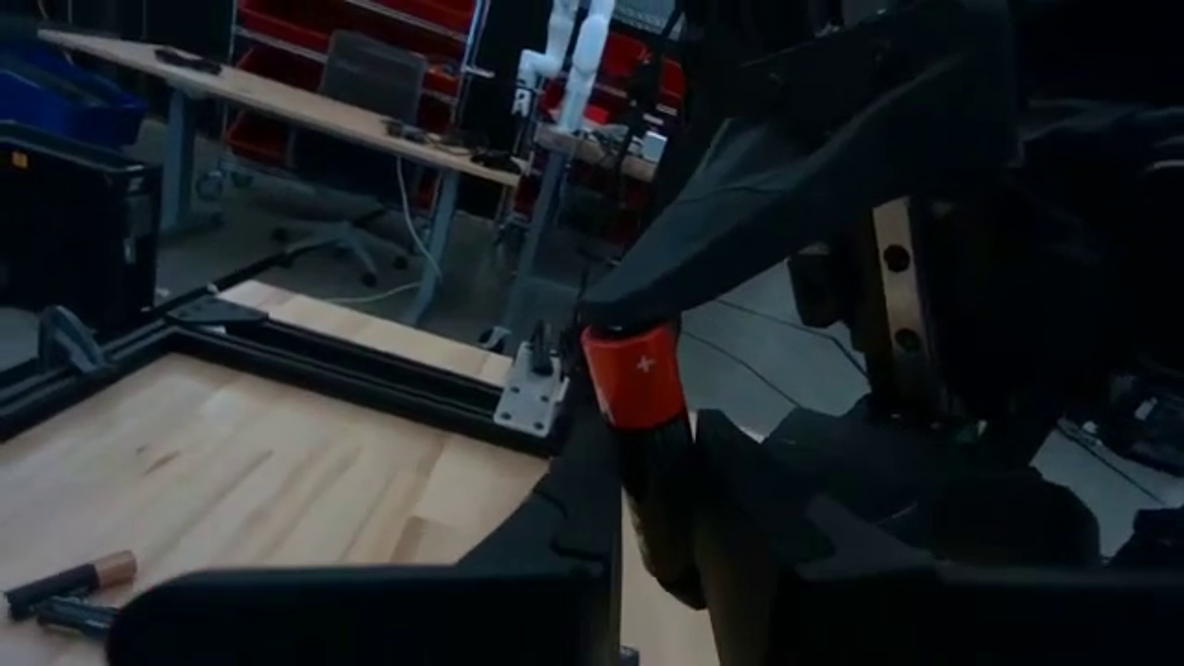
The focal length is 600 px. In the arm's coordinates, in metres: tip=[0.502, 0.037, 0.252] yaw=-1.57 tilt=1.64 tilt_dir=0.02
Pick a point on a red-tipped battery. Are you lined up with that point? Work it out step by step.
Red-tipped battery: pixel (631, 357)
Going straight down, the gripper lands at: (651, 443)
Error right in the image ≈ -0.011 m
Error up in the image ≈ -0.014 m, after correcting for the viewing angle (in raw pixels, the point is above the landing spot)
Image right, in the arm's axes = (cos(yaw), sin(yaw)) = (cos(-1.57), sin(-1.57)) = (0.001, -1.000)
Image up, in the arm's axes = (-sin(yaw), cos(yaw)) = (1.000, 0.001)
Move = error right × image right + error up × image up = -0.011 × (0.001, -1.000) + (-0.014) × (1.000, 0.001) = (-0.014, 0.011) m
Target = tip + move = (0.502, 0.037) + (-0.014, 0.011) = (0.488, 0.048) m
Distance to move = √((-0.014)² + 0.011²) = 0.018 m
Lined up (within 0.02 m)? 0.018 < 0.02, so yes
